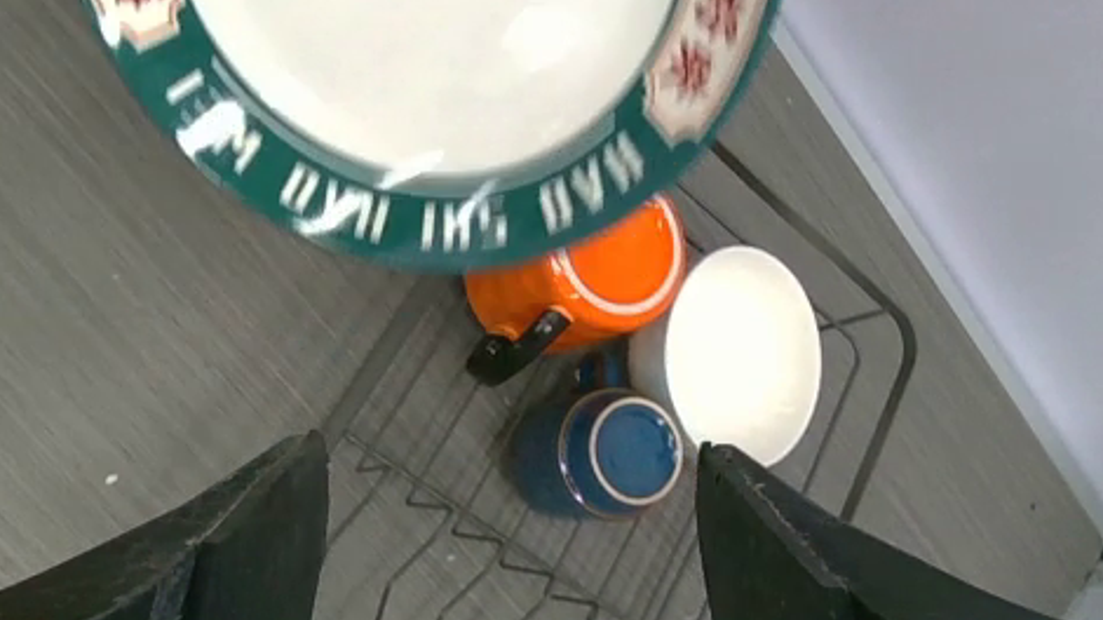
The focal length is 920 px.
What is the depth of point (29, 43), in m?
0.435
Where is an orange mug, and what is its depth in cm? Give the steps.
Pixel: (599, 290)
Edges: (486, 329), (683, 247)
Apparent size = sqrt((683 - 486)**2 + (329 - 247)**2) = 213 px
Actual size ~ 10.8 cm
Depth = focal length * actual size / apparent size = 920 * 10.8 / 213 = 46.6 cm
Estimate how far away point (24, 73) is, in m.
0.431
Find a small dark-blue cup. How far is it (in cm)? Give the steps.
Pixel: (599, 454)
Edges: (596, 393), (596, 517)
Apparent size = 517 - 393 = 124 px
Actual size ~ 5.8 cm
Depth = focal length * actual size / apparent size = 920 * 5.8 / 124 = 43.0 cm
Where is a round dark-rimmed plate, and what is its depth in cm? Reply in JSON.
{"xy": [442, 22], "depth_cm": 26.5}
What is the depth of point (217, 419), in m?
0.447
